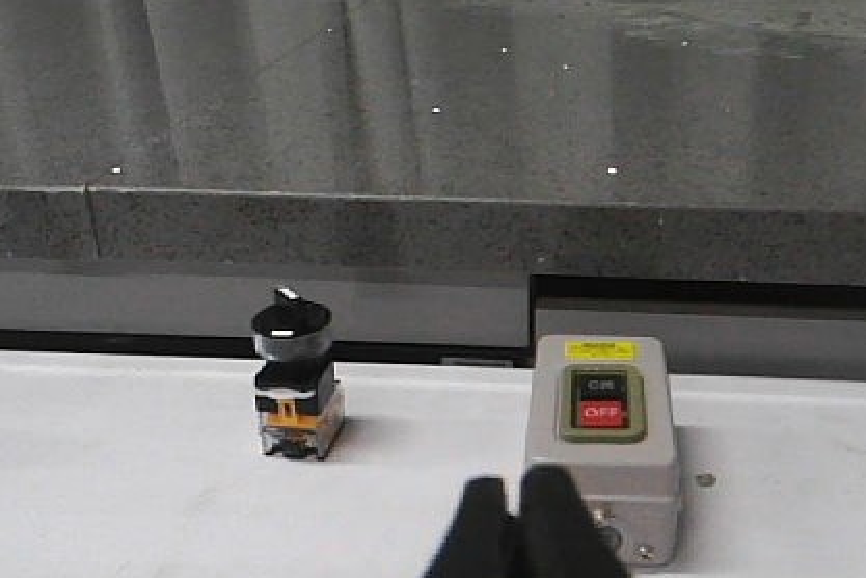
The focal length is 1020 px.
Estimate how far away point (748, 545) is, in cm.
40.2
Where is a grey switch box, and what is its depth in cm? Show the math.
Location: (601, 408)
Edge pixels: (526, 450), (675, 450)
Size in pixels = 675 - 526 = 149 px
True size ≈ 5.5 cm
Depth = focal length · true size / size in pixels = 1020 · 5.5 / 149 = 37.7 cm
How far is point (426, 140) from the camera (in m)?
0.591
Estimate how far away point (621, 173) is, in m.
0.531
